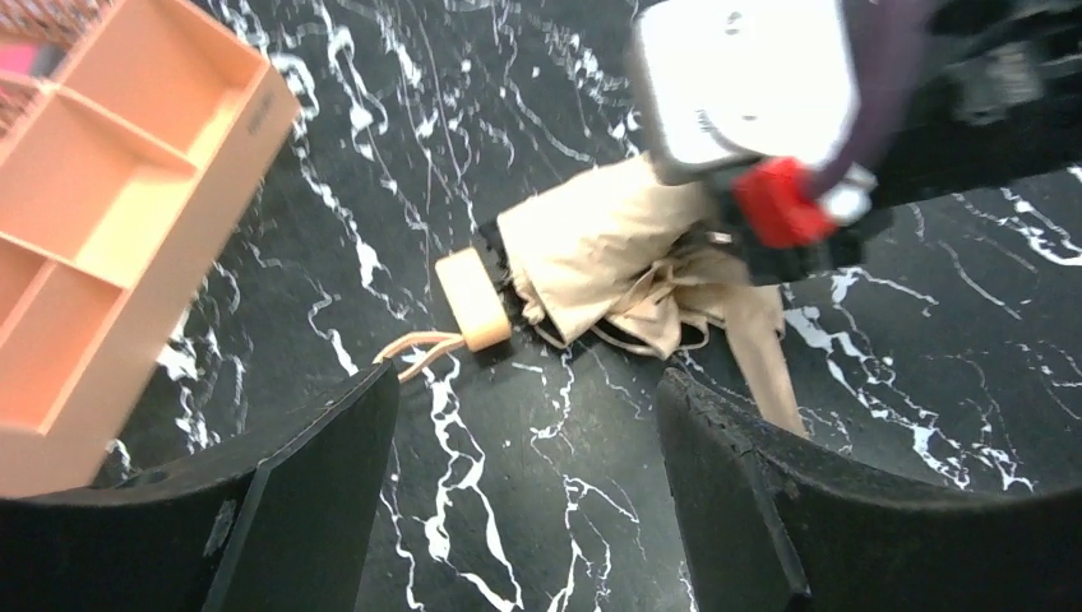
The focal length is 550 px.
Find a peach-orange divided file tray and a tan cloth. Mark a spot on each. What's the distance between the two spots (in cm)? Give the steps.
Peach-orange divided file tray: pixel (140, 139), depth ~ 30.7 cm
Tan cloth: pixel (591, 235), depth ~ 26.0 cm
Offset in the image plane ~ 25.5 cm
Depth offset = 30.7 - 26.0 = 4.7 cm
Straight-line distance = sqrt(offset in the image plane**2 + depth offset**2) = sqrt(25.5**2 + 4.7**2) = 25.9 cm
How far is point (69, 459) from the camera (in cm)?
28.6
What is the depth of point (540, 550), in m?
0.27
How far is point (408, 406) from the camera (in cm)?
29.8
